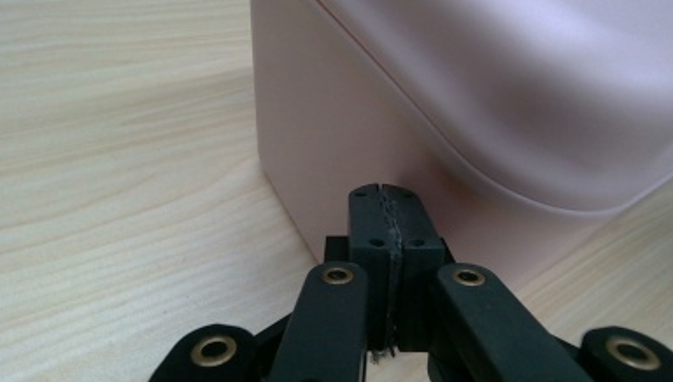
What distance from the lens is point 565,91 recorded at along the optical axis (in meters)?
0.063

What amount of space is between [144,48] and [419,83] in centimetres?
27.6

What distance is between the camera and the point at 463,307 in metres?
0.064

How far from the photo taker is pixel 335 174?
144mm

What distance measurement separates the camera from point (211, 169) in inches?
8.90

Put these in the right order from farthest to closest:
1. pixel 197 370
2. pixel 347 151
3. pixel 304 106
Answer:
pixel 304 106
pixel 347 151
pixel 197 370

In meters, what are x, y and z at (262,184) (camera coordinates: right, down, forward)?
(-0.044, -0.004, 0.225)

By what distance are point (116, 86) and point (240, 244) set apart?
0.149 metres

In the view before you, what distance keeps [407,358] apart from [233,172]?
0.140m

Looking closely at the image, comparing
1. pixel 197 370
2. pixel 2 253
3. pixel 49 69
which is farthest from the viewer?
pixel 49 69

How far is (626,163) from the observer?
7.0 cm

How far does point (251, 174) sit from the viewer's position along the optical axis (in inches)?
8.97

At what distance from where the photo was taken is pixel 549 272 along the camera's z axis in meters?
0.215

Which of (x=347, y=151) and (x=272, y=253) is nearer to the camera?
(x=347, y=151)

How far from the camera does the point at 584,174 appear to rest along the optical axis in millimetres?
71

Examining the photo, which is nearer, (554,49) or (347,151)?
(554,49)

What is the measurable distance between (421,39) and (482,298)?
2.01 inches

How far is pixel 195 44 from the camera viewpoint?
298mm

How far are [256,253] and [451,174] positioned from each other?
0.137 metres

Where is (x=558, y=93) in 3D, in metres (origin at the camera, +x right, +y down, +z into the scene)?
(0.038, -0.017, 0.064)

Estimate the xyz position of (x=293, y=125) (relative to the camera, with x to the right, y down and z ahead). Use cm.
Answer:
(-1.8, -2.8, 16.6)

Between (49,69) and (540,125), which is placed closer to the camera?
(540,125)

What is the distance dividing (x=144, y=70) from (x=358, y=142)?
22.4cm
